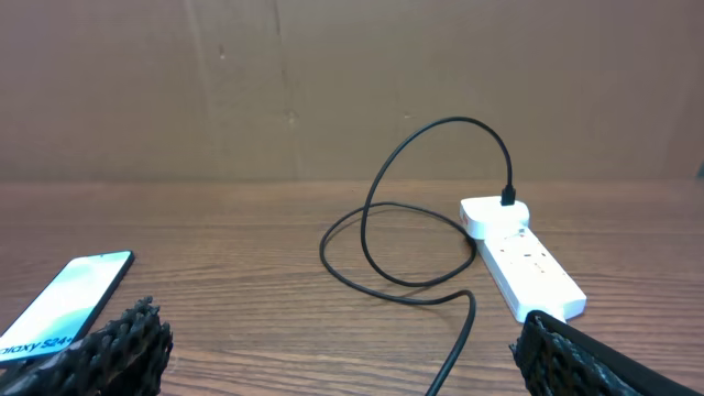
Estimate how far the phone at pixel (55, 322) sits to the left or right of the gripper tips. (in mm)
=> Approximately 288 millimetres to the left.
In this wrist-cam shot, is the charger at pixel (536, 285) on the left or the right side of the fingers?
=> It's right for the charger at pixel (536, 285).
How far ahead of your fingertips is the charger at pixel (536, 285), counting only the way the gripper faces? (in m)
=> Something like 0.194 metres.
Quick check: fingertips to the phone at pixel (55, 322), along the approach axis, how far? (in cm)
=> Approx. 18.9 centimetres.
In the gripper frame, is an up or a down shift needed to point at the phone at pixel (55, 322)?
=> In the gripper frame, the vertical direction toward the phone at pixel (55, 322) is down.
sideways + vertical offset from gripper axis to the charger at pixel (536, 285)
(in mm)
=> It's 172 millimetres to the right and 140 millimetres down.
